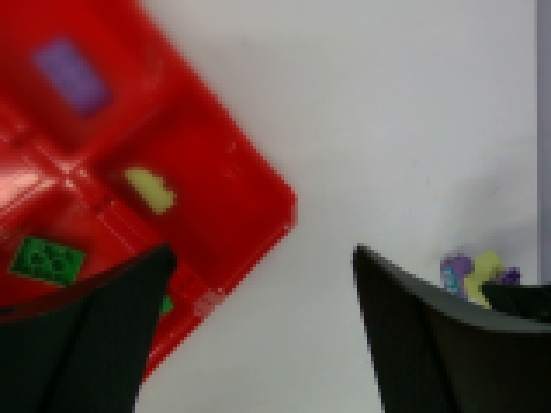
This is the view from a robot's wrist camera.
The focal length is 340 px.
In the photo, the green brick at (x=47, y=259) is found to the left of the gripper.
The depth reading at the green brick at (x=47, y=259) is 27.9 cm.
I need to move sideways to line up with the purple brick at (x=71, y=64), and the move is 16.3 cm left.
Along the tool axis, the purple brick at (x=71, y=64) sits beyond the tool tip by 18.1 cm.
